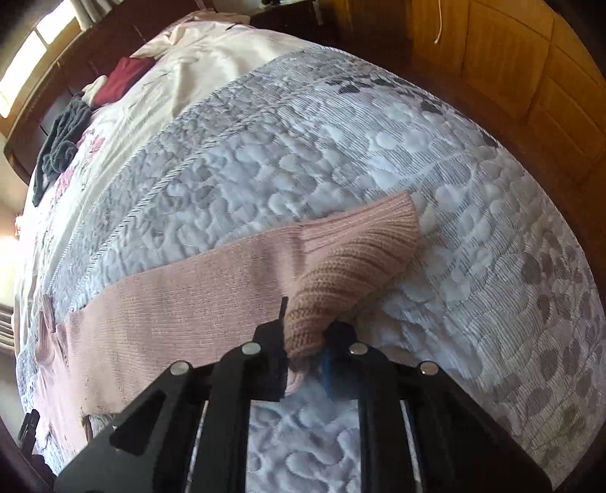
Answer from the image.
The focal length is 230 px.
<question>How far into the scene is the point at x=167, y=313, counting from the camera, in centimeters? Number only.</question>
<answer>14.8</answer>
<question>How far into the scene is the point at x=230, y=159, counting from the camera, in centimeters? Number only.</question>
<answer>18.5</answer>
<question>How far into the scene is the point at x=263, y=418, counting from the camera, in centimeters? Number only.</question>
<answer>10.8</answer>
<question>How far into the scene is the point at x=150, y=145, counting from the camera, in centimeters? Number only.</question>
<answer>26.7</answer>
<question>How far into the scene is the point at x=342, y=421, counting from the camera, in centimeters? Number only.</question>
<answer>9.9</answer>
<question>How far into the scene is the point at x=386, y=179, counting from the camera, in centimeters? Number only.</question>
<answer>14.1</answer>
